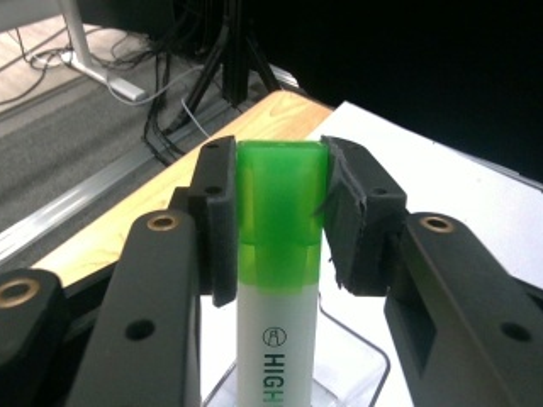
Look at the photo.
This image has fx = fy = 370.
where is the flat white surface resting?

on the wooden tabletop

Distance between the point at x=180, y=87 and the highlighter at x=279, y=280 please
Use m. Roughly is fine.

1.7 m

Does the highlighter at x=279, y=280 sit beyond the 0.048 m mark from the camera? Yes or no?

yes

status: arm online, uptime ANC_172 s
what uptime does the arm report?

ANC_172 s

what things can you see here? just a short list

highlighter, gripper jaws, tabletop, white surface, cables, floor

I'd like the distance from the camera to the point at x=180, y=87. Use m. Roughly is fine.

1.7 m

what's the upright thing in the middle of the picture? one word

highlighter

